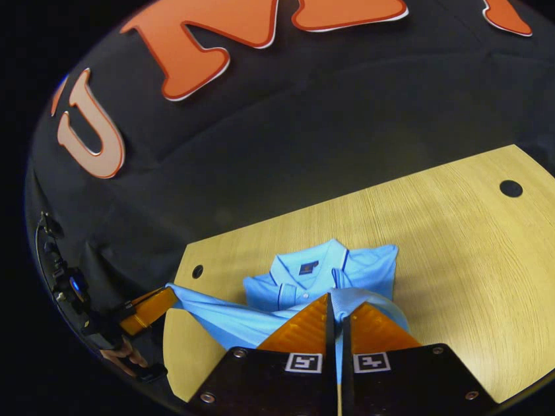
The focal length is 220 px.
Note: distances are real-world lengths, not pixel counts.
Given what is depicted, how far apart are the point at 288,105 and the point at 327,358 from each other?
0.326m

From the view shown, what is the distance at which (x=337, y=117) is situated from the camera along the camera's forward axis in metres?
0.292

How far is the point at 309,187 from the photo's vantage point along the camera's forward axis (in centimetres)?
44.5

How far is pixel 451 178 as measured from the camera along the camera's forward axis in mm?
331

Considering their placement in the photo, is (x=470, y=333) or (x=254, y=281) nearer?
(x=470, y=333)

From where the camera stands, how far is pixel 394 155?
35.2 cm

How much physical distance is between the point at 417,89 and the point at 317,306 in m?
0.351

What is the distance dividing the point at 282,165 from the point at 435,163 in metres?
0.339

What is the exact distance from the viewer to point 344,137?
0.326 metres

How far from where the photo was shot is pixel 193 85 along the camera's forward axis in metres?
0.247

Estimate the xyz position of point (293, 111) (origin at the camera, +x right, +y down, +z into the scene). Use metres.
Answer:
(0.017, -0.164, 0.290)

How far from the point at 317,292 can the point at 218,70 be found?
416 millimetres

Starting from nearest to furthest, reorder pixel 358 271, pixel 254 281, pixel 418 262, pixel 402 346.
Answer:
pixel 402 346
pixel 418 262
pixel 358 271
pixel 254 281

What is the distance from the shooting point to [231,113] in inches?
11.61

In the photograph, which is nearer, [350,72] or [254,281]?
[350,72]

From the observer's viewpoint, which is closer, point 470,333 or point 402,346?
point 402,346

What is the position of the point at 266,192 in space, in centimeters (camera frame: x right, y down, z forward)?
(-2.4, -3.9, 46.1)

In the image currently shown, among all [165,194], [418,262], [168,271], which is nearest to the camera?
[418,262]

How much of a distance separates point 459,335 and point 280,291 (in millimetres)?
311

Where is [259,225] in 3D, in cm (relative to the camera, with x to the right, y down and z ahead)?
(-4.9, 5.1, 56.2)

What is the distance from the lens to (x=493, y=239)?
19.9 centimetres

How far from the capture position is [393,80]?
22.0 centimetres

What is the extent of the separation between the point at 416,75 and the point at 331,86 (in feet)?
0.438
